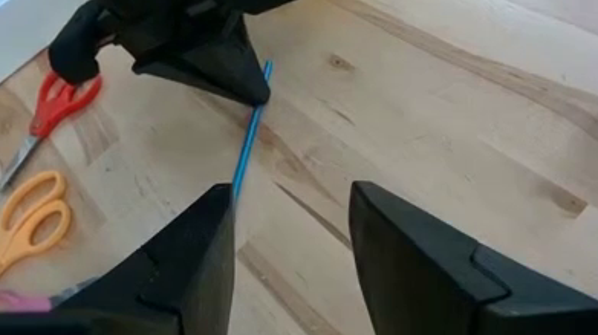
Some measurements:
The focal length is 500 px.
<question>fingertips to the thin teal stick at [268, 66] under 100 mm?</question>
<answer>nope</answer>
